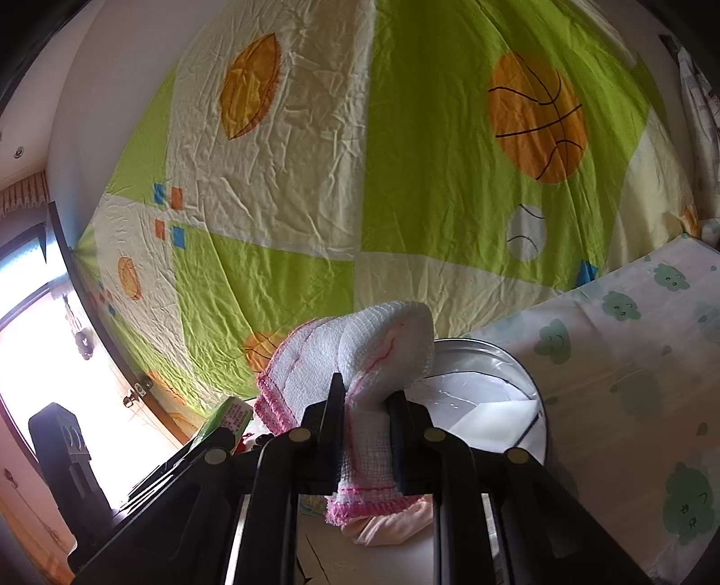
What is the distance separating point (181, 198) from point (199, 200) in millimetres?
50

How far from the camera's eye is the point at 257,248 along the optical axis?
0.375 metres

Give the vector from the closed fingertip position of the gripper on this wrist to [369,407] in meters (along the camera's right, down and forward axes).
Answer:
(0.001, 0.001, -0.026)

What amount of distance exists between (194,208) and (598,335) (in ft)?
1.892

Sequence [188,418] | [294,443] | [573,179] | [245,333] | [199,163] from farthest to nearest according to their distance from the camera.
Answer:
[188,418]
[245,333]
[199,163]
[573,179]
[294,443]

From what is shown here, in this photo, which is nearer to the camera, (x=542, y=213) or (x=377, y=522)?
(x=377, y=522)

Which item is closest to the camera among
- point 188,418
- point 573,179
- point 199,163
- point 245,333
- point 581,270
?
point 573,179

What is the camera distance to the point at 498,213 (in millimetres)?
290

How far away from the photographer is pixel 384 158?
0.932ft

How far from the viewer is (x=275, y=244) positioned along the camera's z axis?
36.6 cm

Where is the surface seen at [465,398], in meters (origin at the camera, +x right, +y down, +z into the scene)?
(0.105, 0.091, 0.262)

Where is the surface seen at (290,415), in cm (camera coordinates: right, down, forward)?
(-4.1, 6.0, 14.6)

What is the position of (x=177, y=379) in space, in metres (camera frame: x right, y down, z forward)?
(-0.544, 0.204, 0.661)

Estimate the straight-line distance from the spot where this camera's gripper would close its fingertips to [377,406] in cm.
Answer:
2.5

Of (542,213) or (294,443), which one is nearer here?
(294,443)

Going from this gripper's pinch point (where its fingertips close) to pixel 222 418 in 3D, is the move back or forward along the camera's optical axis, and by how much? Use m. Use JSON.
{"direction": "forward", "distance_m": 0.049}

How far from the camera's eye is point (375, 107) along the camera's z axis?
248mm

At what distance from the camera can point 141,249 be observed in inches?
17.91

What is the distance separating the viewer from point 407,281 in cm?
37.4

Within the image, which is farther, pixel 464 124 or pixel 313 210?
pixel 313 210

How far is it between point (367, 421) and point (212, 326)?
1.612 feet

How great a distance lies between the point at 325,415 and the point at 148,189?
564 millimetres

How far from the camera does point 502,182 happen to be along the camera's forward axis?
0.882 ft

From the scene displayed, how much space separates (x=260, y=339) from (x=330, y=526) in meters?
0.343

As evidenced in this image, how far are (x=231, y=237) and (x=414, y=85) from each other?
33.1 centimetres

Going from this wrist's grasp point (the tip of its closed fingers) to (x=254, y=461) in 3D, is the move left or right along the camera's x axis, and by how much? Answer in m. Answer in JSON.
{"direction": "left", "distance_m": 0.035}

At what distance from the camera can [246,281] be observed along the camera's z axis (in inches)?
16.14
